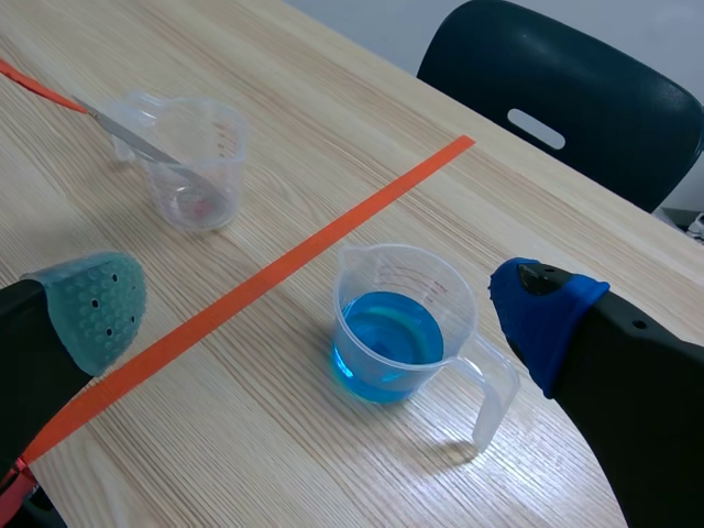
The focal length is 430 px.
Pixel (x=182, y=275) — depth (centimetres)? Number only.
36.1
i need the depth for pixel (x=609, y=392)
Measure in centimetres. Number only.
8.4
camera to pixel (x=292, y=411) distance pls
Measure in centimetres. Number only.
30.7
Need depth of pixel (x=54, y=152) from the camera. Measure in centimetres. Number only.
42.2
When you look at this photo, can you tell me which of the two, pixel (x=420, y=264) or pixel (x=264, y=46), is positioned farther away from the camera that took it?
pixel (x=264, y=46)
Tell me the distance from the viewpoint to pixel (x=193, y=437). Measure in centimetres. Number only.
28.5
